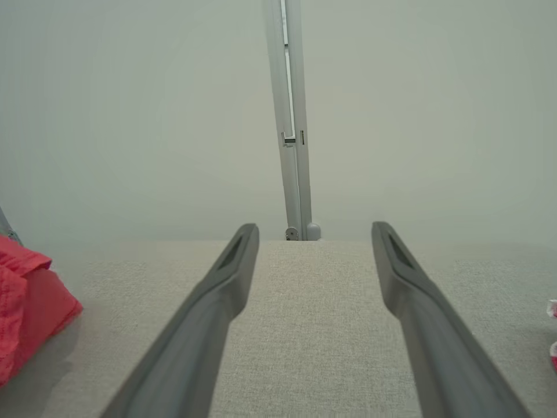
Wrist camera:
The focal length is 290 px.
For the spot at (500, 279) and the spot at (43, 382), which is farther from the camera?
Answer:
The spot at (500, 279)
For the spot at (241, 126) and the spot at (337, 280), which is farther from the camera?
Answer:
The spot at (241, 126)
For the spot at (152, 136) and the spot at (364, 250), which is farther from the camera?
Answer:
The spot at (152, 136)
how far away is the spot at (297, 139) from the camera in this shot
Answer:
0.706 meters
